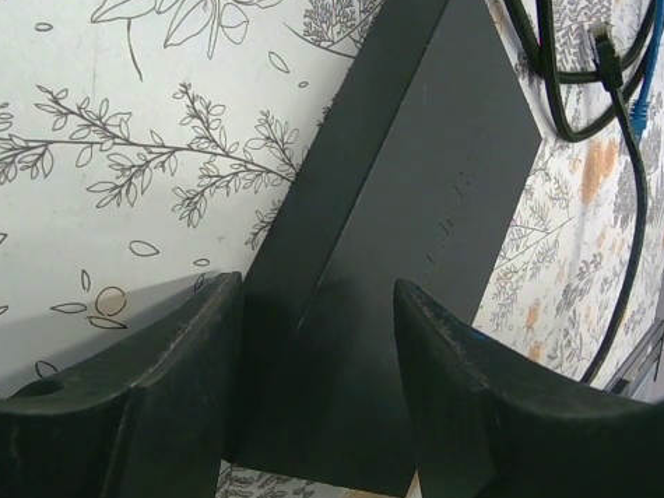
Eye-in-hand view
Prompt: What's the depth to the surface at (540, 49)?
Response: Approx. 25.7 centimetres.

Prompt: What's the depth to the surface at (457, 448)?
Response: Approx. 8.2 centimetres.

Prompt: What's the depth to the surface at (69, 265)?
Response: Approx. 11.7 centimetres.

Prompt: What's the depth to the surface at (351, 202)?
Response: Approx. 14.6 centimetres.

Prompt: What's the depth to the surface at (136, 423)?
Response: Approx. 6.7 centimetres.

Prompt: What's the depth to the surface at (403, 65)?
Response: Approx. 15.6 centimetres.

